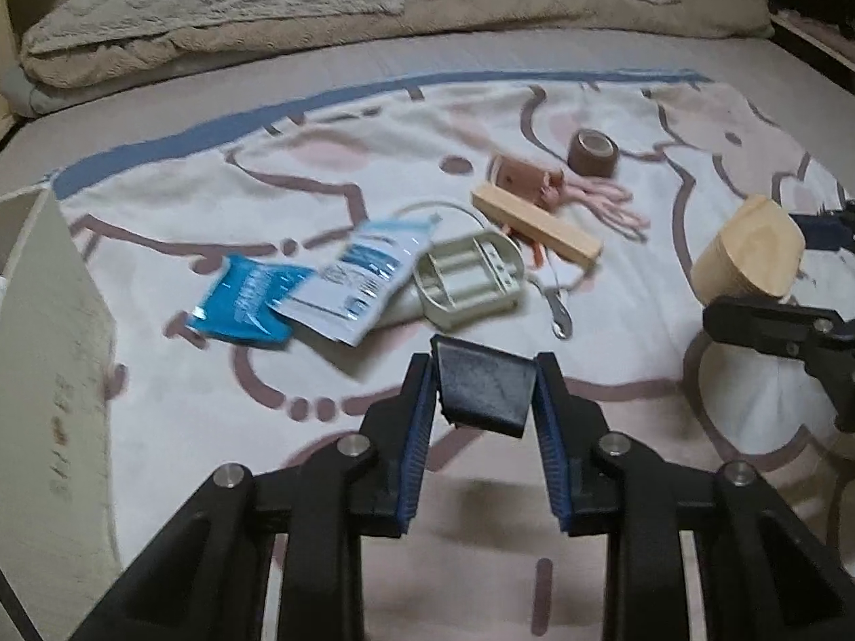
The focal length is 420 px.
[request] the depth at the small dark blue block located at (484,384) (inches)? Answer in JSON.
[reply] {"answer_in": 4.2}
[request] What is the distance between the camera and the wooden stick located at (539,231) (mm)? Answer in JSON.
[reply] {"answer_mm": 268}
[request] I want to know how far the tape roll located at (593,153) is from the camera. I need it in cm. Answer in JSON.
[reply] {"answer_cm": 32.7}
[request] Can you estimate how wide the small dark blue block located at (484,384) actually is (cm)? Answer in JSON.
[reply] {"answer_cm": 2.5}
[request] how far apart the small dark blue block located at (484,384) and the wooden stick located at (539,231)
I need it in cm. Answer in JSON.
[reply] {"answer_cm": 17.4}
